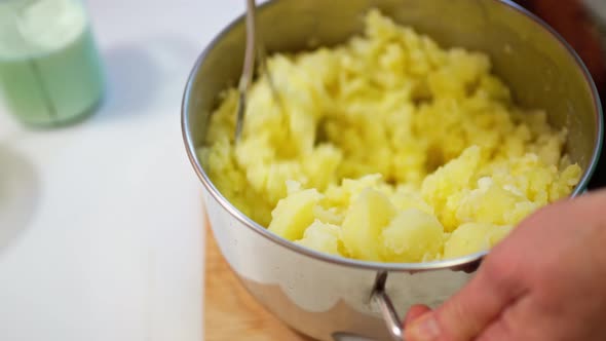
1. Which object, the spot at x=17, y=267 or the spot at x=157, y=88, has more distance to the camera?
The spot at x=157, y=88.
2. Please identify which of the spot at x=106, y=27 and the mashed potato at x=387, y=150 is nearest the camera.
The mashed potato at x=387, y=150.
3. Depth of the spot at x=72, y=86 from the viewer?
21.4 inches.
